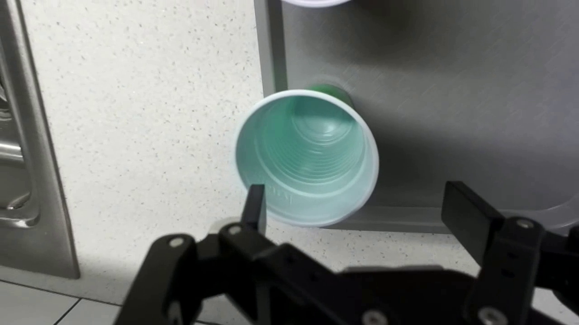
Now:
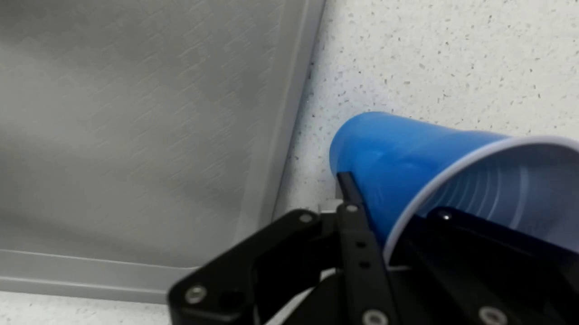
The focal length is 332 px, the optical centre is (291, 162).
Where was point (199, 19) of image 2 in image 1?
[564, 47]
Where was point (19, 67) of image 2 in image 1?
[433, 110]
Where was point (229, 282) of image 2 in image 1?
on the gripper
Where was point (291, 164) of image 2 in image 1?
out of view
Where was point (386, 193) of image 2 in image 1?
moved
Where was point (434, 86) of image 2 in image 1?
out of view
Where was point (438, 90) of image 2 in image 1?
out of view
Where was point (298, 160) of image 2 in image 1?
out of view
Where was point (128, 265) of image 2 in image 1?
hidden
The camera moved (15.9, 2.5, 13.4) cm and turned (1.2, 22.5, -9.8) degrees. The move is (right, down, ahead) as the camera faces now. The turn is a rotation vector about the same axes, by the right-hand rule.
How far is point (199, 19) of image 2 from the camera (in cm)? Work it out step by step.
Same point in image 1: (564, 47)
Lens distortion: small
With the camera's turn undone = (564, 47) rotated by (-1.2, -22.5, 9.8) degrees = (403, 105)
Disparity in x = 403 - 199 = 204 px
Pixels from centre = 403 - 291 = 112 px
Depth = (focal length × move right - pixels from centre × move ahead) / disparity = (332 × 15.9 - 112 × 13.4) / 204 = (5278.8 - 1500.8) / 204 = 3778 / 204 = 18.5 cm
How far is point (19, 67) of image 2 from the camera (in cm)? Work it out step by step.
Same point in image 1: (433, 110)
Lens distortion: small
With the camera's turn undone = (433, 110) rotated by (-1.2, -22.5, 9.8) degrees = (301, 133)
Disparity in x = 301 - 19 = 282 px
Pixels from centre = 301 - 291 = 10 px
Depth = (focal length × move right - pixels from centre × move ahead) / disparity = (332 × 15.9 - 10 × 13.4) / 282 = (5278.8 - 134) / 282 = 5144.8 / 282 = 18.2 cm
